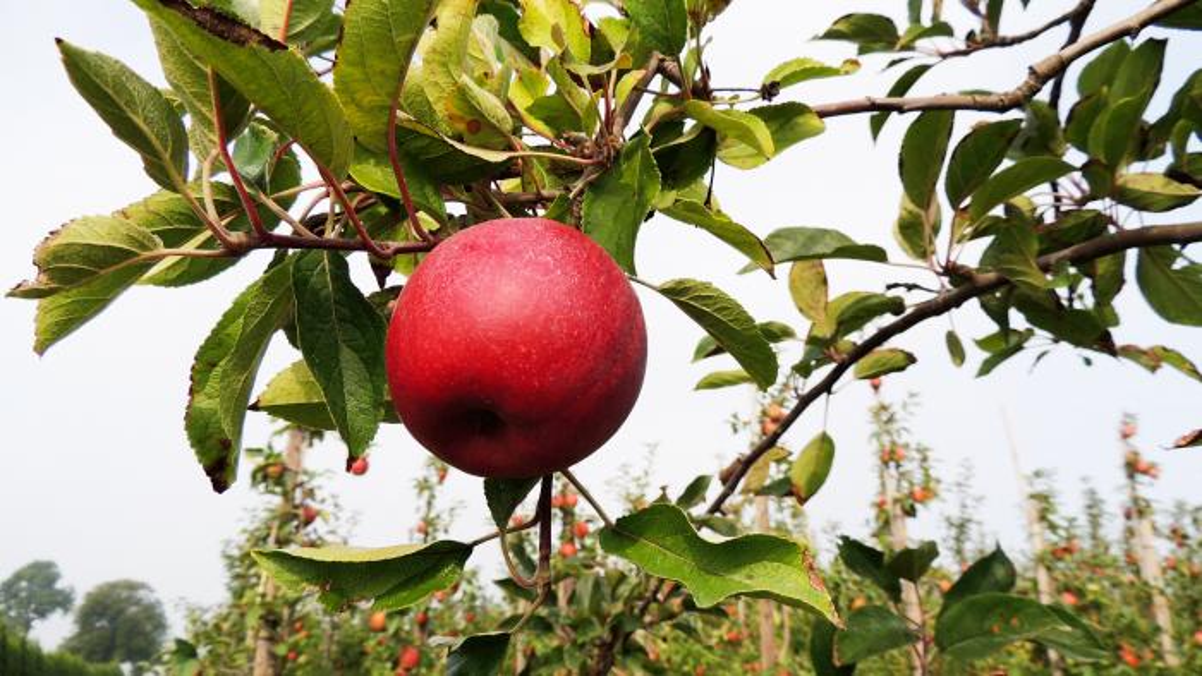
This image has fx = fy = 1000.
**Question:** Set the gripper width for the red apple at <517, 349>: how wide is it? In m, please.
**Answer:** 0.08

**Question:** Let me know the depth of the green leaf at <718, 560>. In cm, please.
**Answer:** 31

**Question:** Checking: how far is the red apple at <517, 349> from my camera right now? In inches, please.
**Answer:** 12

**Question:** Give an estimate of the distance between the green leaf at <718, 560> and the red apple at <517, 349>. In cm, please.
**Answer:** 9

